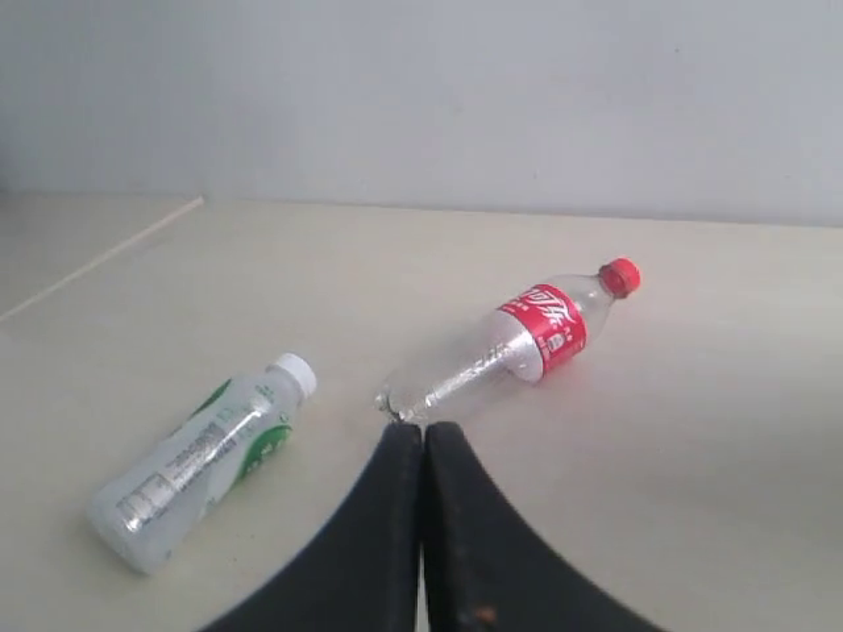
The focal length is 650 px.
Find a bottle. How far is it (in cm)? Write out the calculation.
Pixel: (145, 512)
Endpoints: (181, 427), (235, 481)
Apparent size = sqrt((235 - 181)**2 + (481 - 427)**2) = 76 px
Real size ~ 5.3 cm
Depth = focal length * real size / apparent size = 650 * 5.3 / 76 = 45.3 cm
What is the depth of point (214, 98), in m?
0.912
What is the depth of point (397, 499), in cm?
8.9
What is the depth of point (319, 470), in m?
0.479
